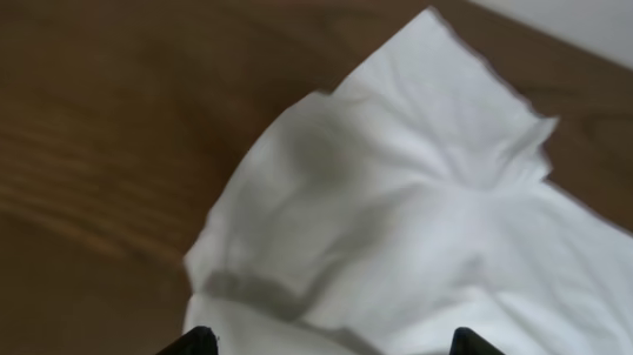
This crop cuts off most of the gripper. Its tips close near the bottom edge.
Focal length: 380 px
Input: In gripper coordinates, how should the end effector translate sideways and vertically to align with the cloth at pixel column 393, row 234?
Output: right by 5.1 cm, down by 7.5 cm
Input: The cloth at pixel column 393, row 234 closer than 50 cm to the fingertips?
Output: yes
